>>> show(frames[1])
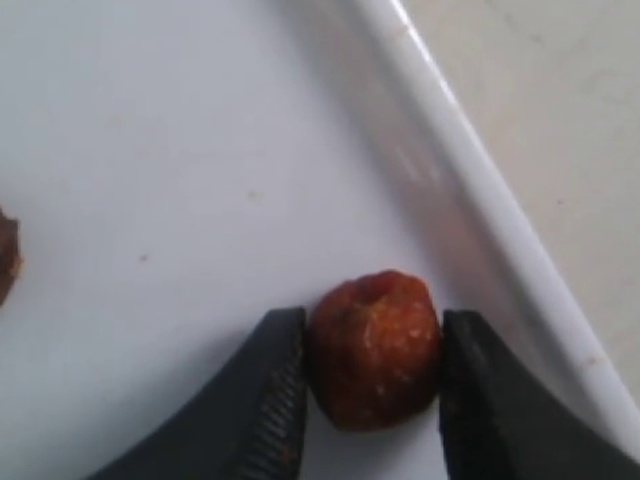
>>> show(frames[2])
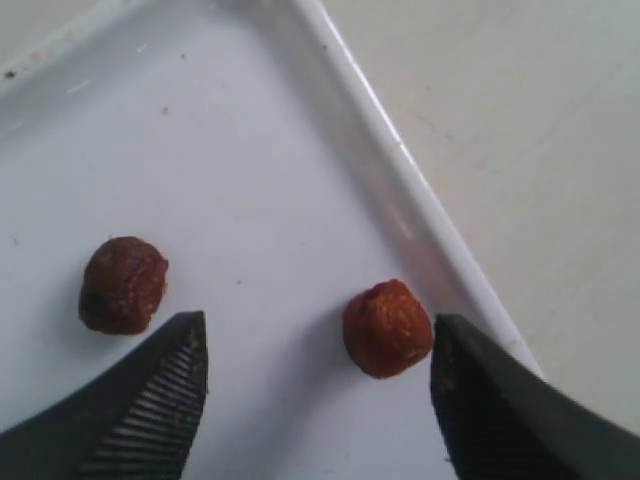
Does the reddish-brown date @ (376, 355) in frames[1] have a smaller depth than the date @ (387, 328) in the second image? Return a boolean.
True
